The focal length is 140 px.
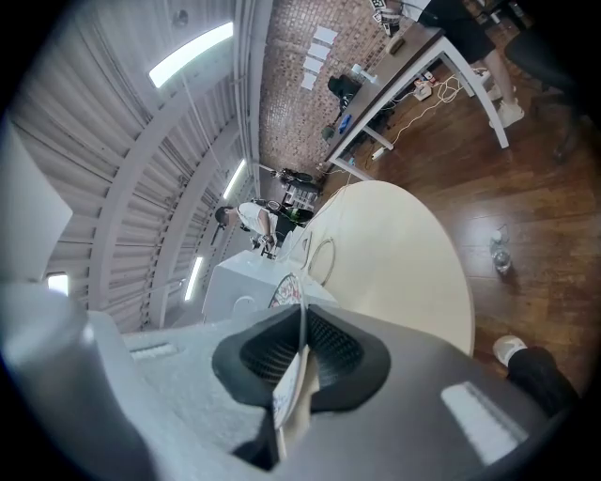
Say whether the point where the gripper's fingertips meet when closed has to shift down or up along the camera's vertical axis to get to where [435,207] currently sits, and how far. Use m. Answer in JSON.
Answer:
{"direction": "up", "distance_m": 0.269}

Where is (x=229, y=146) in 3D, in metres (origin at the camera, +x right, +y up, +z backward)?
(-1.680, 2.066, -2.661)

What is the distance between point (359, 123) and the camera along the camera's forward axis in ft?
2.271

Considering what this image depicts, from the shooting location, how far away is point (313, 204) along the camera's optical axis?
167.93 inches

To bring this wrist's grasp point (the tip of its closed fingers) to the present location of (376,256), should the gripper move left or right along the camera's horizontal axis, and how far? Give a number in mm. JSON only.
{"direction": "right", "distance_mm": 144}

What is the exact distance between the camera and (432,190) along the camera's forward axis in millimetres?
825

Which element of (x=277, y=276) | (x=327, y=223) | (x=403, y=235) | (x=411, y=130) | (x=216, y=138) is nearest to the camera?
(x=403, y=235)

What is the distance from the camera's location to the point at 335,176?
327.4cm

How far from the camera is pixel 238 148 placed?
12.194 ft

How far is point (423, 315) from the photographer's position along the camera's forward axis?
0.128 meters

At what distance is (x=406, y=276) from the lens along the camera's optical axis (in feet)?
0.577

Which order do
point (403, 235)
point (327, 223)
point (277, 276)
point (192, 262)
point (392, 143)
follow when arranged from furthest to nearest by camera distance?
1. point (192, 262)
2. point (392, 143)
3. point (327, 223)
4. point (277, 276)
5. point (403, 235)

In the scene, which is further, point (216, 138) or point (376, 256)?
point (216, 138)

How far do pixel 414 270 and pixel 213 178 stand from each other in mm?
4320

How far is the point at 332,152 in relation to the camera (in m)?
1.041

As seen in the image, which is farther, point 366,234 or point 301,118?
point 301,118

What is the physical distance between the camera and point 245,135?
307.6 centimetres

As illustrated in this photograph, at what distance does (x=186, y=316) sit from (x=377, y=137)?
5534mm

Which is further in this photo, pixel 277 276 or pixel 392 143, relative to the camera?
pixel 392 143

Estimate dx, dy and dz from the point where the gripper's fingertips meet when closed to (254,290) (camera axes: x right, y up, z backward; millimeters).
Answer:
(-74, -33, -108)

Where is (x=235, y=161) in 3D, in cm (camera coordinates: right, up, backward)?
(-220.7, 245.3, -396.8)

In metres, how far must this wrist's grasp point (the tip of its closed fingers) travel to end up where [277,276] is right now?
0.192

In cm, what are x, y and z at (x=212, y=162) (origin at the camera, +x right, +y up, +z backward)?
(-192.0, 156.9, -247.9)

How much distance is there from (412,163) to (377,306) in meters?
1.499

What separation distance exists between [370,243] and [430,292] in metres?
0.161

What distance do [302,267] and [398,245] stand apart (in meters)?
0.454

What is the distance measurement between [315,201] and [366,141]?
86.09 inches
